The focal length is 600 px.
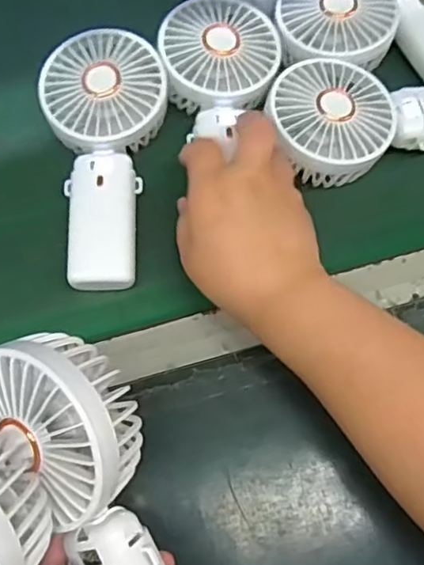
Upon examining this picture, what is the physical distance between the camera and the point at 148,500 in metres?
0.351

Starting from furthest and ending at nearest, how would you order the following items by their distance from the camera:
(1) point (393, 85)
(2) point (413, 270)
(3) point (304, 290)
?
1. (1) point (393, 85)
2. (2) point (413, 270)
3. (3) point (304, 290)

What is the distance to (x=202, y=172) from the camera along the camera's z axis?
1.222 ft

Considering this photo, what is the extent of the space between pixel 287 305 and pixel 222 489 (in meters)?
0.118

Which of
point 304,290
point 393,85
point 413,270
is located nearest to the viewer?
point 304,290

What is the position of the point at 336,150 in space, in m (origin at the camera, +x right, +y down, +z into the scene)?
(0.081, -0.087, 0.416)

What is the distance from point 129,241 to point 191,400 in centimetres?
11.3

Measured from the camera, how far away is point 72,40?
0.427 metres

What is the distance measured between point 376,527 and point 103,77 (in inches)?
13.25

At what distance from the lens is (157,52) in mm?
433

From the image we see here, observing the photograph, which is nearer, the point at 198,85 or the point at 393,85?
the point at 198,85

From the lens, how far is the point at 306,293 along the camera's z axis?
338 mm

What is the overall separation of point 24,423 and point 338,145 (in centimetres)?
27.9

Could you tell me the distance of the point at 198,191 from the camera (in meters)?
0.366

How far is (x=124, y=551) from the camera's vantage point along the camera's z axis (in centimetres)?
26.2

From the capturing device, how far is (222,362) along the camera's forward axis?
38.5cm

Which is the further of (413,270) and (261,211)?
(413,270)

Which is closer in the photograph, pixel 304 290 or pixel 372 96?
pixel 304 290

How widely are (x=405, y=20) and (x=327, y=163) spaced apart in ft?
0.517

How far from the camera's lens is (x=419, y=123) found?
0.445m

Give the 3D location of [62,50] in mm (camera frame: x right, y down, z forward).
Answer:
(-107, -163, 425)

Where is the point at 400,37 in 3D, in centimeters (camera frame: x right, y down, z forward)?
(14.2, -18.7, 48.9)

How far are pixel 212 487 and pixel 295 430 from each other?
0.201ft
